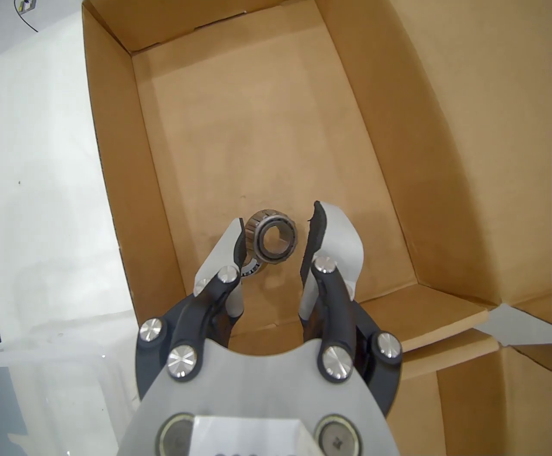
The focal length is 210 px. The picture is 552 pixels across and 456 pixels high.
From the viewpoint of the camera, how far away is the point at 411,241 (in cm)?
15.9

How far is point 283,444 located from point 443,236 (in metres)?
0.149

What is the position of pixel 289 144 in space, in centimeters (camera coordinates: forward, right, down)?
(18.4, 1.7, -6.7)

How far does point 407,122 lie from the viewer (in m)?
0.138

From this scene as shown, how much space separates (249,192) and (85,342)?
21.7 centimetres

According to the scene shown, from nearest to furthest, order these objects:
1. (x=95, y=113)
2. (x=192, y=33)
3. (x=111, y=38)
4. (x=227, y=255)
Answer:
1. (x=227, y=255)
2. (x=95, y=113)
3. (x=111, y=38)
4. (x=192, y=33)

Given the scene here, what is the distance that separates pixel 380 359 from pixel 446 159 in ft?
0.402

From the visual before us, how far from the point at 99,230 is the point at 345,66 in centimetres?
27.9

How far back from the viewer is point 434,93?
0.116m

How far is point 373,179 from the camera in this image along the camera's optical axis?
0.579 ft

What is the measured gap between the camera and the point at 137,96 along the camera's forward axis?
19.5 cm

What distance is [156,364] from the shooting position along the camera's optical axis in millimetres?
61

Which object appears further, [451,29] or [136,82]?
[136,82]

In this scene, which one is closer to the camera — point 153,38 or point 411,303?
point 411,303

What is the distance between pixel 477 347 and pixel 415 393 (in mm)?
95

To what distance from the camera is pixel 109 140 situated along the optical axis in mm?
142

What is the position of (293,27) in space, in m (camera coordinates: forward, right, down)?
(0.191, 0.023, -0.187)

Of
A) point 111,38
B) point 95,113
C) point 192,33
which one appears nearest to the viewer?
point 95,113

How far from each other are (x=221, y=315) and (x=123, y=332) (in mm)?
173

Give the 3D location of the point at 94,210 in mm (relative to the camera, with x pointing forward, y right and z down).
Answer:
(198, -175, -9)

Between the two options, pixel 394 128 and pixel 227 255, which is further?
pixel 394 128

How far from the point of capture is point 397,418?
0.162 meters

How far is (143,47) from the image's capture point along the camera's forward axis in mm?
197
